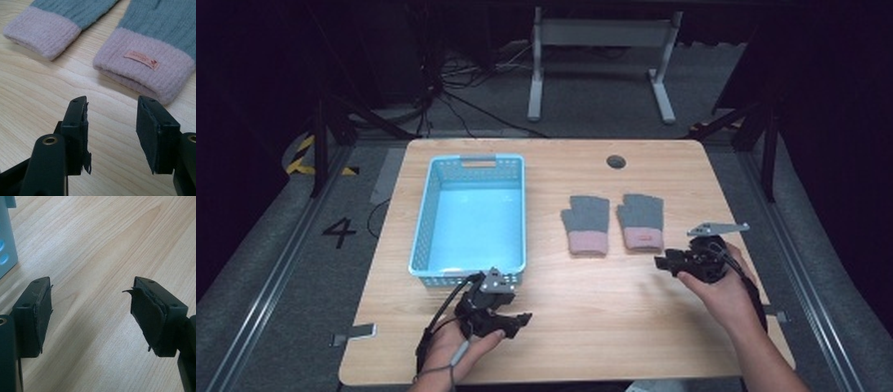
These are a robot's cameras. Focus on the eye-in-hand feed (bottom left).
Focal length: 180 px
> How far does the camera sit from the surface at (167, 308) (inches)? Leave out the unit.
3.0
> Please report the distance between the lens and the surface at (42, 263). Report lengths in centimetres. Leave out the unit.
14.5
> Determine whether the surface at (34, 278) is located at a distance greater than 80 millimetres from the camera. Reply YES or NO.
YES
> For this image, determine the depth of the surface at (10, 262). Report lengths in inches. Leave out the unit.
5.1
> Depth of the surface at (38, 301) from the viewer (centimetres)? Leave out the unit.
7.8
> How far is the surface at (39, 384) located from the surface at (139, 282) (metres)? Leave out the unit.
0.092
